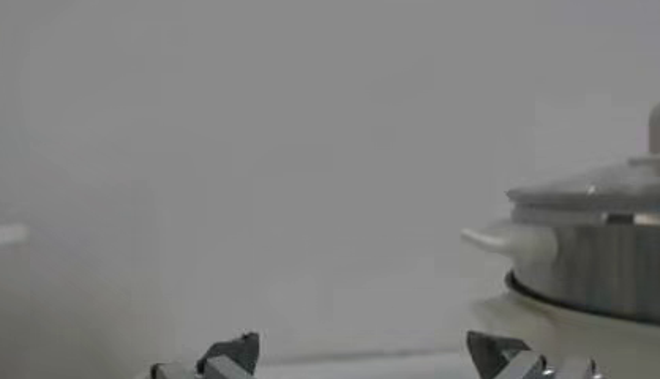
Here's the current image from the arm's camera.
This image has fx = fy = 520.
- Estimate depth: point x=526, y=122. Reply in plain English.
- It's roughly 26.7 in from the lens.
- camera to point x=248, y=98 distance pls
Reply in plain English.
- About 26.6 in.
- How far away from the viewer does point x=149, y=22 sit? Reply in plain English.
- It's 26.4 in away.
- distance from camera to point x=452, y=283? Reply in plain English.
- The depth is 27.0 in.
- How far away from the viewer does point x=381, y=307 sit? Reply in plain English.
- 27.1 in.
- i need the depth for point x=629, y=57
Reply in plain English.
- Close to 26.6 in.
